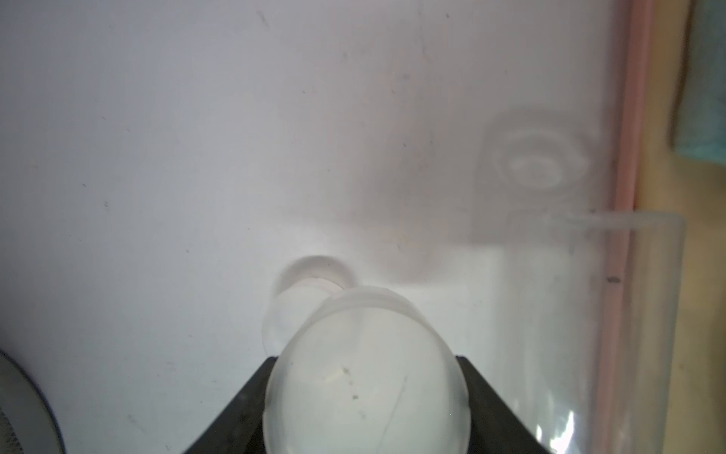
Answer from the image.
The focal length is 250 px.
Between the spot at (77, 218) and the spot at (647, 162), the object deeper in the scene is the spot at (77, 218).
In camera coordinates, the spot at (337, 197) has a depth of 14.8 cm.
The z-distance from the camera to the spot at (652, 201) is 11.6 cm.
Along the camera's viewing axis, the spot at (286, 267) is 15.5 cm out.
